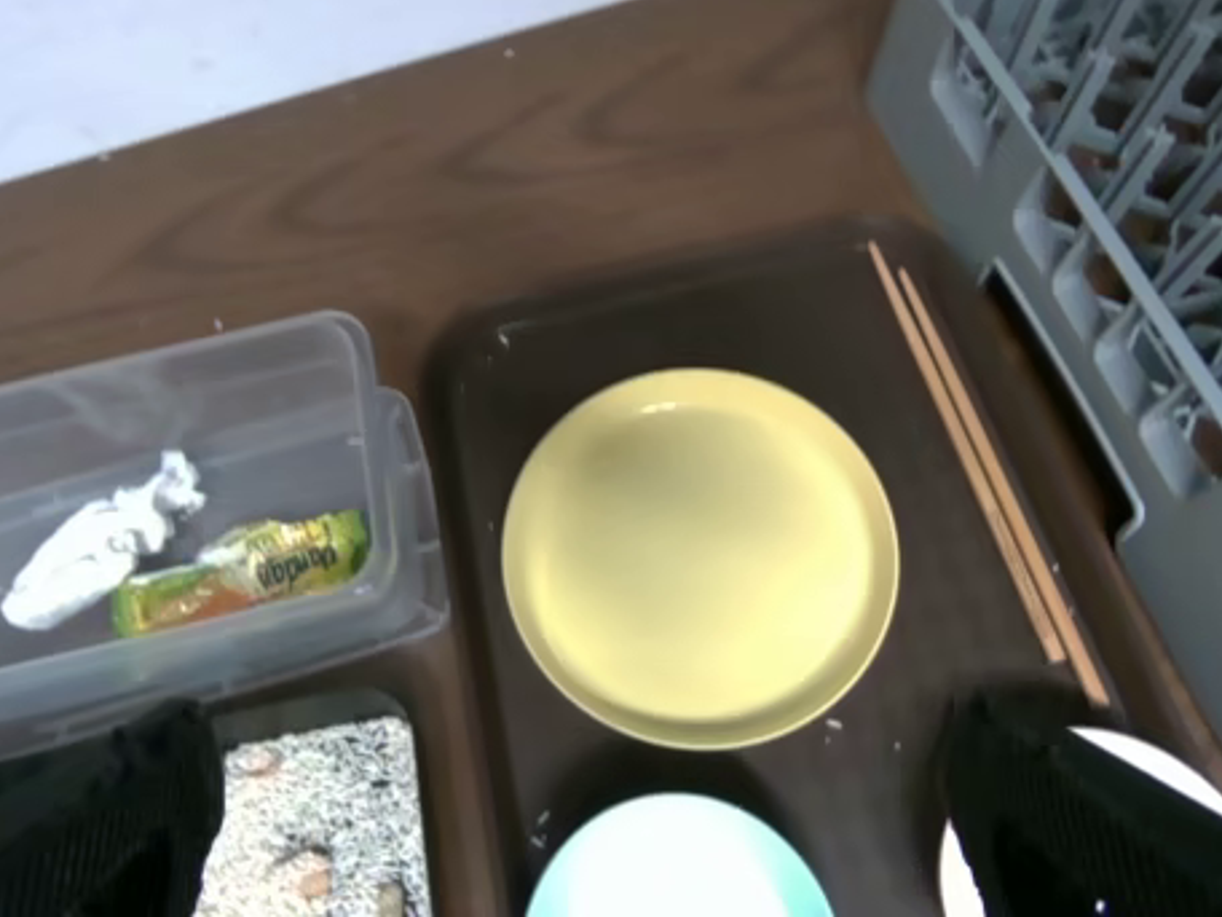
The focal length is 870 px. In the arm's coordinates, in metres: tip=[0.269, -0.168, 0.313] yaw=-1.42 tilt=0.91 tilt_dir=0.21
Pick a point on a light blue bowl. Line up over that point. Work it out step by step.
Light blue bowl: at (671, 853)
Spot straight below the gripper: (616, 827)
Offset right in the image ≈ 0.022 m
Offset up in the image ≈ -0.008 m
Image right, in the arm's axes = (cos(yaw), sin(yaw)) = (cos(-1.42), sin(-1.42)) = (0.150, -0.989)
Image up, in the arm's axes = (-sin(yaw), cos(yaw)) = (0.989, 0.150)
Move = offset right × image right + offset up × image up = 0.022 × (0.150, -0.989) + (-0.008) × (0.989, 0.150) = (-0.005, -0.023) m
New position = tip + move = (0.269, -0.168) + (-0.005, -0.023) = (0.264, -0.191) m
Length of the move = √((-0.005)² + (-0.023)²) = 0.024 m
Lined up before moving (within 0.02 m)? 0.024 ≥ 0.02, so no
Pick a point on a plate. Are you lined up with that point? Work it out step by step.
Plate: at (703, 564)
Spot straight below the gripper: (616, 827)
Offset right in the image ≈ 0.042 m
Offset up in the image ≈ 0.118 m
Image right, in the arm's axes = (cos(yaw), sin(yaw)) = (cos(-1.42), sin(-1.42)) = (0.150, -0.989)
Image up, in the arm's axes = (-sin(yaw), cos(yaw)) = (0.989, 0.150)
Move = offset right × image right + offset up × image up = 0.042 × (0.150, -0.989) + 0.118 × (0.989, 0.150) = (0.123, -0.024) m
New position = tip + move = (0.269, -0.168) + (0.123, -0.024) = (0.392, -0.192) m
Length of the move = √(0.123² + (-0.024)²) = 0.125 m
Lined up (within 0.02 m)? 0.125 ≥ 0.02, so no
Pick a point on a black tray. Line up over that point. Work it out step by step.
Black tray: at (773, 309)
Spot straight below the gripper: (616, 827)
Offset right in the image ≈ 0.087 m
Offset up in the image ≈ 0.262 m
Image right, in the arm's axes = (cos(yaw), sin(yaw)) = (cos(-1.42), sin(-1.42)) = (0.150, -0.989)
Image up, in the arm's axes = (-sin(yaw), cos(yaw)) = (0.989, 0.150)
Move = offset right × image right + offset up × image up = 0.087 × (0.150, -0.989) + 0.262 × (0.989, 0.150) = (0.272, -0.047) m
New position = tip + move = (0.269, -0.168) + (0.272, -0.047) = (0.541, -0.215) m
Length of the move = √(0.272² + (-0.047)²) = 0.276 m
Lined up before moving (within 0.02 m)? 0.276 ≥ 0.02, so no
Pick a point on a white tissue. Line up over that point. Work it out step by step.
White tissue: at (119, 529)
Spot straight below the gripper: (616, 827)
Offset right in the image ≈ -0.241 m
Offset up in the image ≈ 0.131 m
Image right, in the arm's axes = (cos(yaw), sin(yaw)) = (cos(-1.42), sin(-1.42)) = (0.150, -0.989)
Image up, in the arm's axes = (-sin(yaw), cos(yaw)) = (0.989, 0.150)
Move = offset right × image right + offset up × image up = -0.241 × (0.150, -0.989) + 0.131 × (0.989, 0.150) = (0.093, 0.258) m
New position = tip + move = (0.269, -0.168) + (0.093, 0.258) = (0.362, 0.090) m
Length of the move = √(0.093² + 0.258²) = 0.274 m
Lined up before moving (within 0.02 m)? 0.274 ≥ 0.02, so no
